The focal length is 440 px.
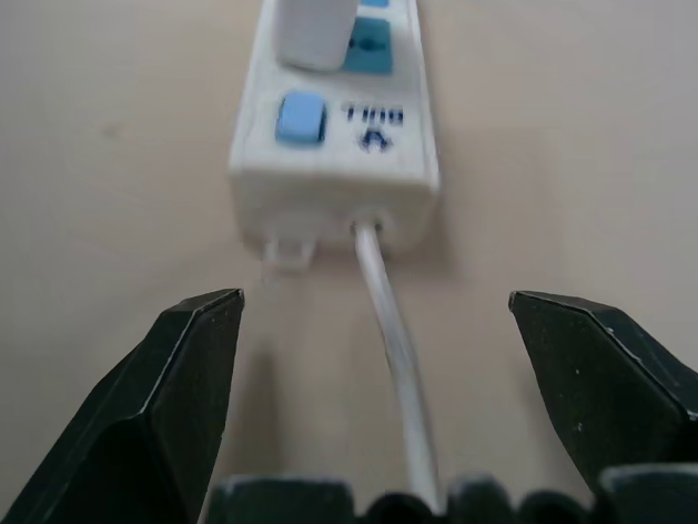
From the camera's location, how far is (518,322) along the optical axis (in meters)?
0.10

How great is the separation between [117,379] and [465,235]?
0.11 metres

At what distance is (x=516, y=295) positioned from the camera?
0.338 feet

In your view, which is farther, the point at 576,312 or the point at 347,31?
the point at 347,31

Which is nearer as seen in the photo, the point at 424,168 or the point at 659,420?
the point at 659,420

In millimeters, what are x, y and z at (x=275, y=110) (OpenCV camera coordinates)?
(-21, -43, 123)

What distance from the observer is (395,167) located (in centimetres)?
11.7

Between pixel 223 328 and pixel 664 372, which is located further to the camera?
pixel 223 328

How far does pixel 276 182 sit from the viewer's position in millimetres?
116

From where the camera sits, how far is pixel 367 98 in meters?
0.13

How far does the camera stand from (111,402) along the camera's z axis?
59 millimetres

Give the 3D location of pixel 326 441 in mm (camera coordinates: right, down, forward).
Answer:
(-6, 46, 112)

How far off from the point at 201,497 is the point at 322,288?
75 millimetres

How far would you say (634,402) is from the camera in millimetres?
65

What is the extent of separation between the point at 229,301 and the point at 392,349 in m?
0.04

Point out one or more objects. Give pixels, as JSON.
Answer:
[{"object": "thin cord", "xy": [394, 349]}]

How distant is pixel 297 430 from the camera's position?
11.2 centimetres

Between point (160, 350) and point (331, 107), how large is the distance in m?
0.09
